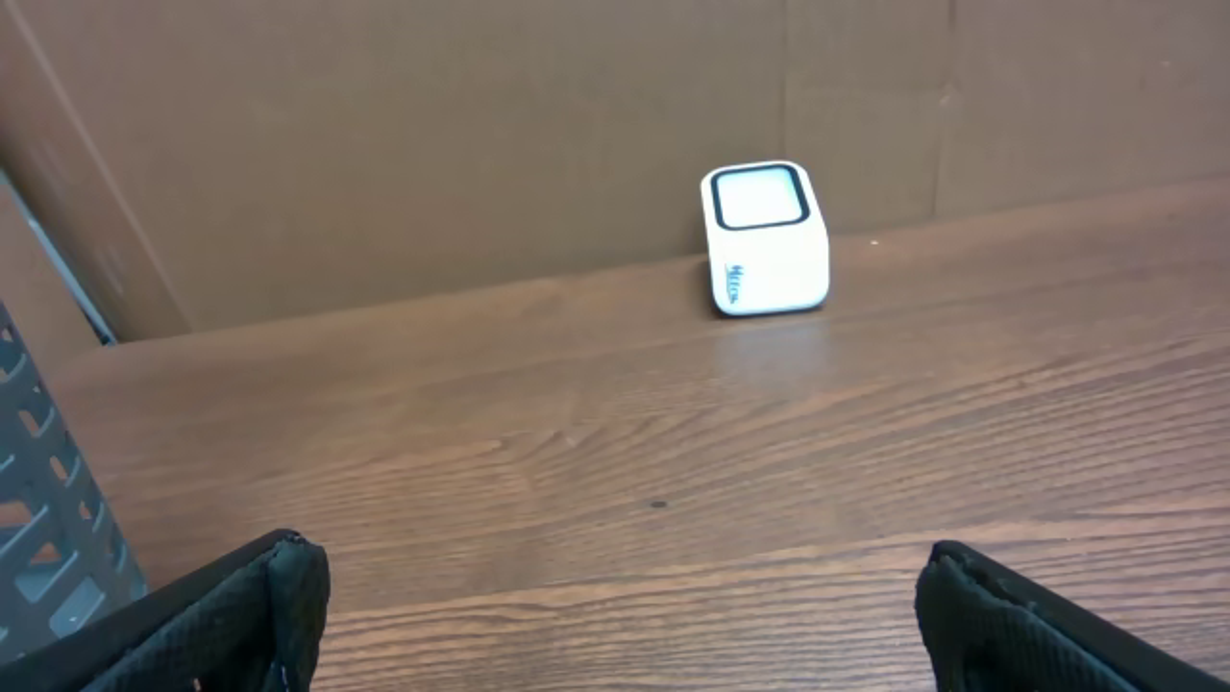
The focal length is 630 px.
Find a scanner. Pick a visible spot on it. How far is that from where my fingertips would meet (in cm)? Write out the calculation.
Where the fingertips would meet: at (611, 569), depth ≈ 9.5 cm
Scanner: at (767, 237), depth ≈ 47.8 cm
Ahead = object depth - fingertip depth = 47.8 - 9.5 = 38.3 cm
Right of the fingertips ≈ 11.6 cm
Down from the fingertips ≈ -11.8 cm
Straight-line distance = sqrt(ahead^2 + right^2 + down^2) = sqrt(38.3^2 + 11.6^2 + (-11.8)^2) = 41.7 cm
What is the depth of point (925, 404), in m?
0.377
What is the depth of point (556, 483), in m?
0.366
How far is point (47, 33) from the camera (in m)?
0.550
